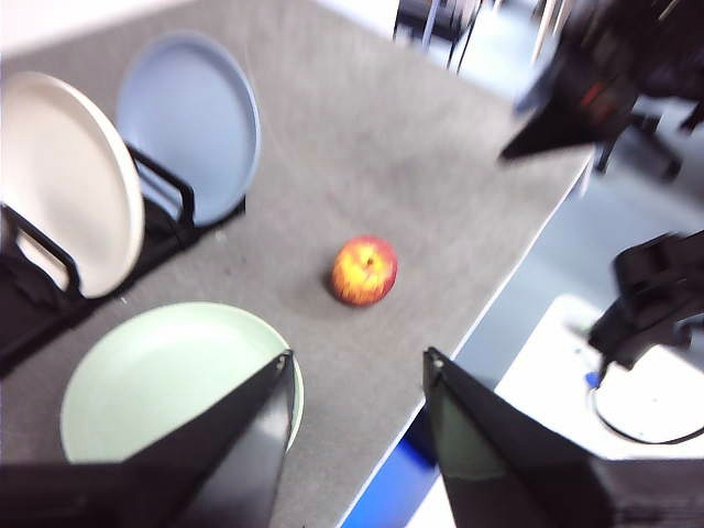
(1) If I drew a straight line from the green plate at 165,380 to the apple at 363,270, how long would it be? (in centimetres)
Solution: 22 cm
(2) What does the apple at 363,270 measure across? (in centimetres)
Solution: 7 cm
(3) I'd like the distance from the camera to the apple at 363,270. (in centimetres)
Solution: 52 cm
